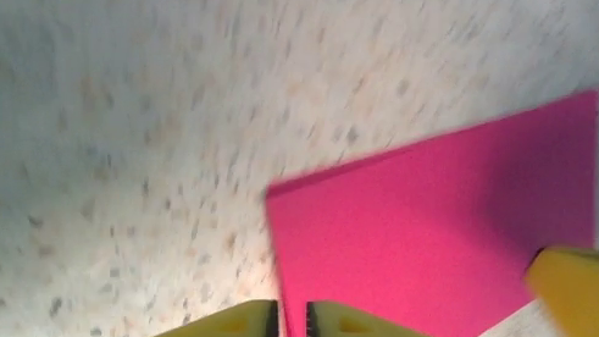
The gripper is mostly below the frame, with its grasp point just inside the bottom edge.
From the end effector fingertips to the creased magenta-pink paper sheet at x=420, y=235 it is 0.100 m.
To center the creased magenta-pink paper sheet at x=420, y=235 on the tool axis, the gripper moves 0.048 m to the right and 0.038 m down.
